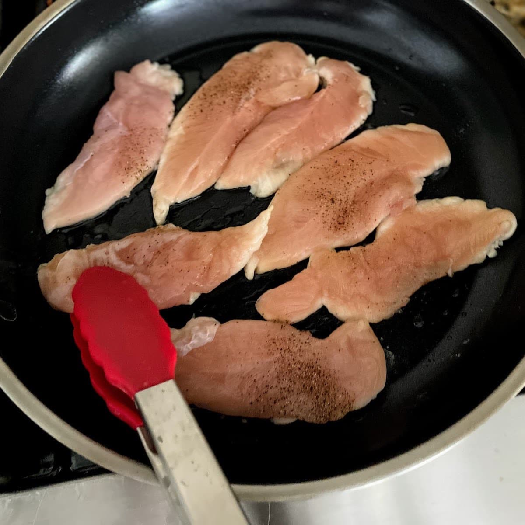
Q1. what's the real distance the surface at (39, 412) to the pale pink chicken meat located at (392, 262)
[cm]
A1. 19.8 cm.

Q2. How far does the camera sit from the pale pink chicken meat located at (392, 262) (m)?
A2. 0.394 m.

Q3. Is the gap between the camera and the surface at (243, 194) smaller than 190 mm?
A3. No.

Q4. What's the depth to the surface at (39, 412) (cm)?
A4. 33.8 cm.

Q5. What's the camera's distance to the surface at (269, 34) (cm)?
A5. 48.0 cm.

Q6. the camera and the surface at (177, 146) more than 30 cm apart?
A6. Yes.

